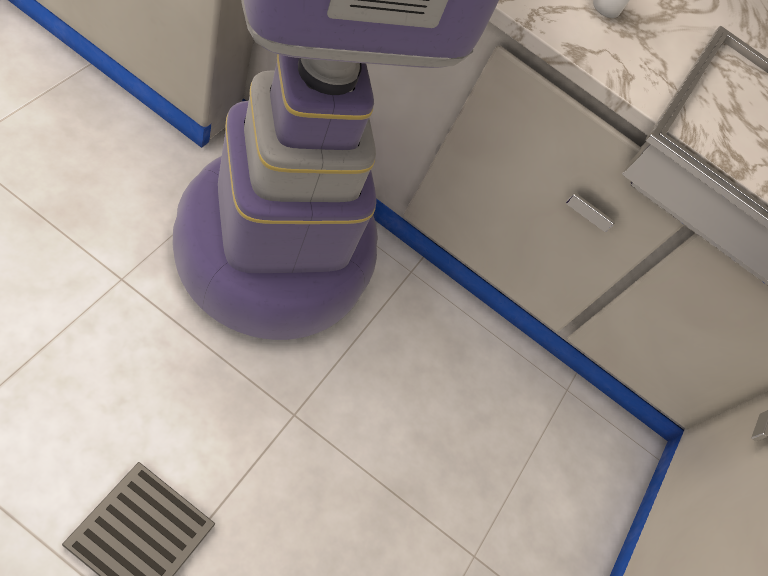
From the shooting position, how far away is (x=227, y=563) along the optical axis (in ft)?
5.593

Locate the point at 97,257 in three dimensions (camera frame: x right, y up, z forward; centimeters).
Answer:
(-78.6, 8.4, 197.2)

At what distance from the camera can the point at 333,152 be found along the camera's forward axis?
62.04 inches

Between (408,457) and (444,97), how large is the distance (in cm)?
95.5

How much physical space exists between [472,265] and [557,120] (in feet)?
2.003

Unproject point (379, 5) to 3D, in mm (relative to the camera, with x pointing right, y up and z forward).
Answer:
(-7, 448, 1140)

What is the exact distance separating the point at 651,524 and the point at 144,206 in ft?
5.417

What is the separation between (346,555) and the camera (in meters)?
1.790

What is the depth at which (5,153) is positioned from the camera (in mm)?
2039

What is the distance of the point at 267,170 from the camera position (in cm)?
156.0

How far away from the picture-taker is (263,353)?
1978 mm

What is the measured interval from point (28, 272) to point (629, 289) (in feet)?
5.157

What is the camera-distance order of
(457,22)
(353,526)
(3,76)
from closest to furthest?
1. (457,22)
2. (353,526)
3. (3,76)

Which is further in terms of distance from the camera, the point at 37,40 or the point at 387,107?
the point at 37,40

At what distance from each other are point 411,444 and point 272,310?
0.534 metres

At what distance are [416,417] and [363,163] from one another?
0.780 metres

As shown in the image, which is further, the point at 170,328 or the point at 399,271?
the point at 399,271

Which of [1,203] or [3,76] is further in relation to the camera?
[3,76]

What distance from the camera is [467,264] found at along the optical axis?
214.6cm

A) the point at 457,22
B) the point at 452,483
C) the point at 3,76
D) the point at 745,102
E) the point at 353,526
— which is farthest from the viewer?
the point at 3,76

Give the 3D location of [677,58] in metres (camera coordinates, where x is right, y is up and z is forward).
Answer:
(0.662, 0.518, 1.622)

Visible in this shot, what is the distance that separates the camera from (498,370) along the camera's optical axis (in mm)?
2165

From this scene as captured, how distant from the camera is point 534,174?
1.770 meters
